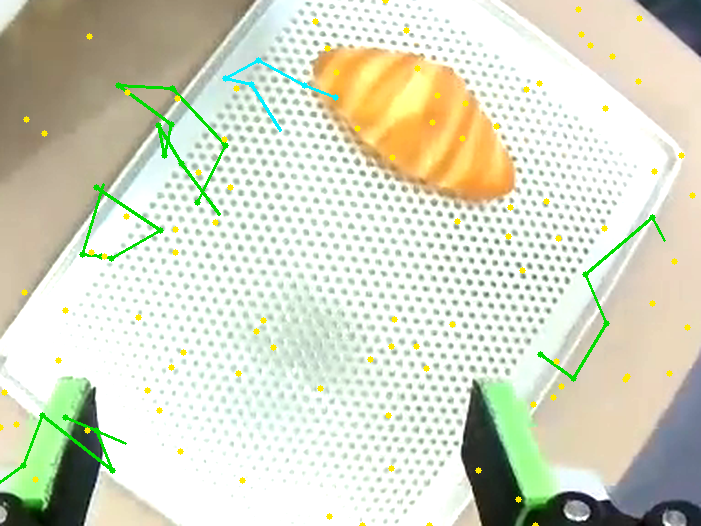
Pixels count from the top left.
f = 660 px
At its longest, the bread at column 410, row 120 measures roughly 13.3cm.
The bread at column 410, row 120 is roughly 7.3cm across.
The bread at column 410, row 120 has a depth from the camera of 38.1cm.
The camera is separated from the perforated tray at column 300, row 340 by 41.5cm.
